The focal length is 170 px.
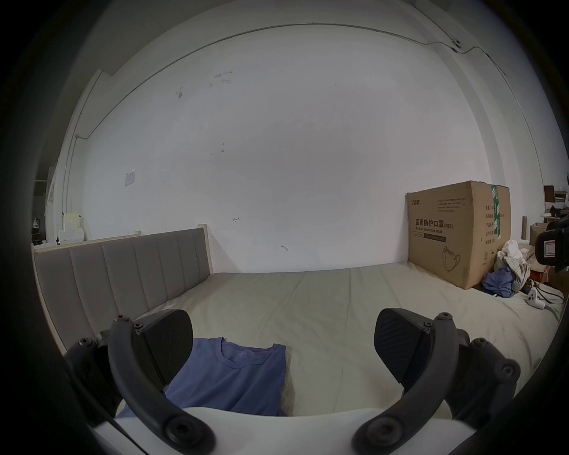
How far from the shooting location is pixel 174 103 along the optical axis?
3.938 feet

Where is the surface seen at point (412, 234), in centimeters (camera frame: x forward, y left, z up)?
(99.2, -92.0, -4.4)

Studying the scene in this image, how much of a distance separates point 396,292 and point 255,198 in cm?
103.0

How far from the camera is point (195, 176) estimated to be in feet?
3.982

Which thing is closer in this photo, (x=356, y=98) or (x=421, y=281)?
(x=421, y=281)

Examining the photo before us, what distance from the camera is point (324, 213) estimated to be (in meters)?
1.115

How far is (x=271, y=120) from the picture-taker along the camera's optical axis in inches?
43.72

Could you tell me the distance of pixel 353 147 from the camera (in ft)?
3.454

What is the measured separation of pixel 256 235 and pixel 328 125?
96.7cm

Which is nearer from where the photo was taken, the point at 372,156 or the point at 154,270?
the point at 154,270

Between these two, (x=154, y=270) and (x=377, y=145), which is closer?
(x=154, y=270)

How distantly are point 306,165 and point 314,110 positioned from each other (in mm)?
473

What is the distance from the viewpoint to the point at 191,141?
47.24 inches

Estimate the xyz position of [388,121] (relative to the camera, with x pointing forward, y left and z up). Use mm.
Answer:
(989, -815, 842)

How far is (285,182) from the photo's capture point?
113.3 centimetres

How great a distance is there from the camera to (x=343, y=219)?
110.1 centimetres

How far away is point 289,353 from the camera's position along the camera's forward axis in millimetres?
384

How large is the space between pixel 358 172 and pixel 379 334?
1180mm

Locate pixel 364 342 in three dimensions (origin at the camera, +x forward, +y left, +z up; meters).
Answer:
(0.379, -0.233, -0.333)

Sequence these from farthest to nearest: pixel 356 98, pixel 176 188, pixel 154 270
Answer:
1. pixel 176 188
2. pixel 356 98
3. pixel 154 270

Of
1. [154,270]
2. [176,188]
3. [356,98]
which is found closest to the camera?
[154,270]

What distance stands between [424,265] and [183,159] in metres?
2.014

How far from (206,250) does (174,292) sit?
17.70 inches
